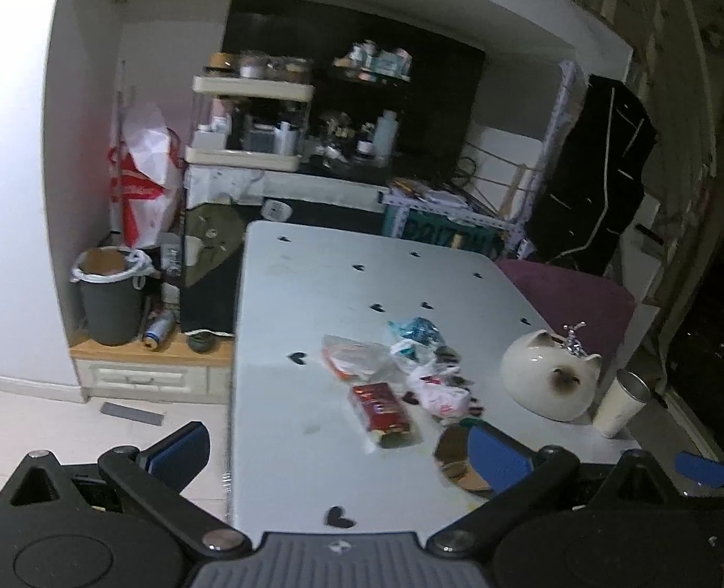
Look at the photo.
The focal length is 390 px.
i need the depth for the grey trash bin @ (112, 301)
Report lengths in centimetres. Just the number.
102.3
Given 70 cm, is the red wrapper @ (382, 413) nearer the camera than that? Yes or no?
Yes.
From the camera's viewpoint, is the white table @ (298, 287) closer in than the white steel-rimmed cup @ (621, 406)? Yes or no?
No.
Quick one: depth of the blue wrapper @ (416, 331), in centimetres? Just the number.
59.7
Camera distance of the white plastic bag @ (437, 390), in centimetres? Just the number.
48.0
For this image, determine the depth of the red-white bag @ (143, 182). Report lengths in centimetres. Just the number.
107.2
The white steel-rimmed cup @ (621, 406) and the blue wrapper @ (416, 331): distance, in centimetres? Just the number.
36.8
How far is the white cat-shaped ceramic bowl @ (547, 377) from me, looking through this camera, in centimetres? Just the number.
53.8
